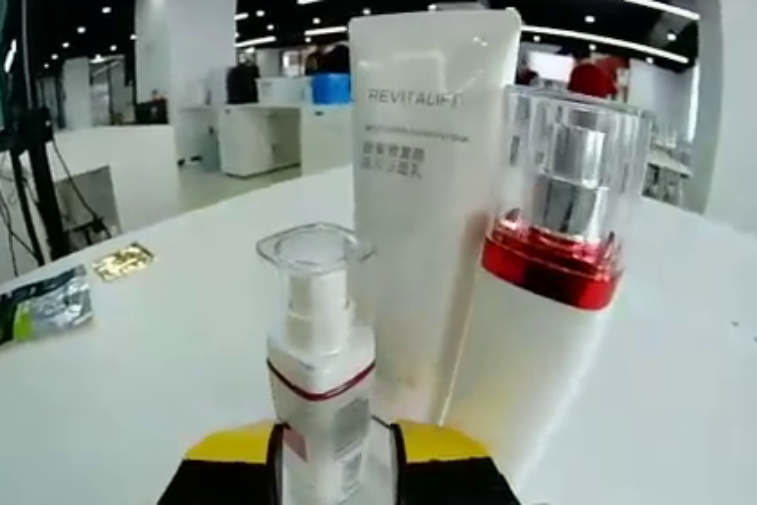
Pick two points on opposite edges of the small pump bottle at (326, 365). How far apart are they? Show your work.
Actual size ~ 3.1 cm
Edges: (268, 370), (374, 361)
Size in pixels = sqrt((374 - 268)**2 + (370 - 361)**2) = 106 px
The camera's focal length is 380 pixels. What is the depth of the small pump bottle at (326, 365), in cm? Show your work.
Depth = focal length * actual size / size in pixels = 380 * 3.1 / 106 = 11.1 cm
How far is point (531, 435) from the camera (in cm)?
9.9
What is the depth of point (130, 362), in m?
0.227
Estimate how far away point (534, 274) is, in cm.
8.3
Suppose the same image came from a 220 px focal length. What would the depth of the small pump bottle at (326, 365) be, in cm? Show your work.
Depth = focal length * actual size / size in pixels = 220 * 3.1 / 106 = 6.4 cm
